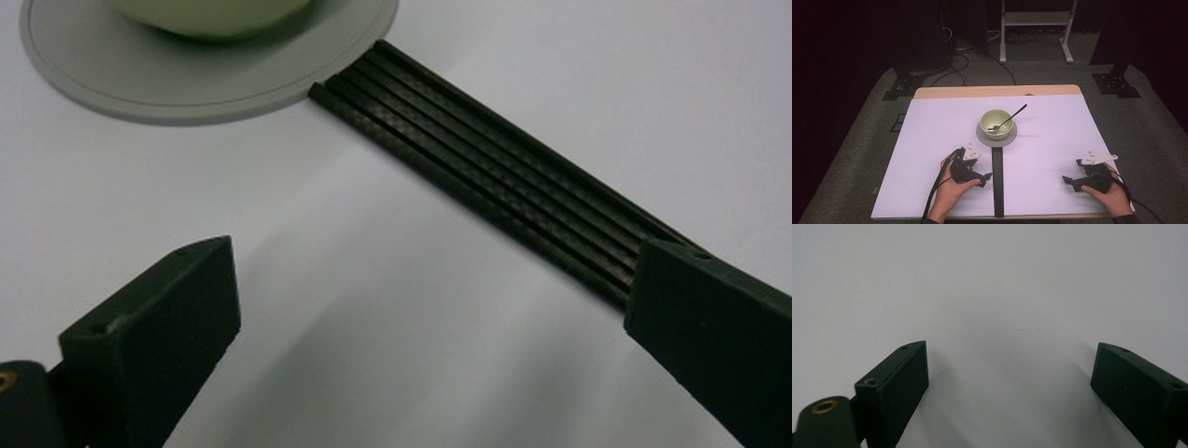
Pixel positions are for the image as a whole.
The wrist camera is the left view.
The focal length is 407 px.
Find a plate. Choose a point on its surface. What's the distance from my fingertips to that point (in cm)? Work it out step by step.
Where the fingertips would meet: pixel (430, 250), depth ≈ 11.4 cm
Plate: pixel (186, 84), depth ≈ 14.9 cm
Forward = object depth − fingertip depth = 14.9 − 11.4 = 3.5 cm
Right of the fingertips ≈ -8.7 cm
Down from the fingertips ≈ -5.9 cm
Total distance = √(forward² + right² + down²) = √(3.5² + (-8.7)² + (-5.9)²) = 11.1 cm
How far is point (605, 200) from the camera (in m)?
0.132
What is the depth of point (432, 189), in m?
0.135
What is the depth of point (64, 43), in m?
0.158
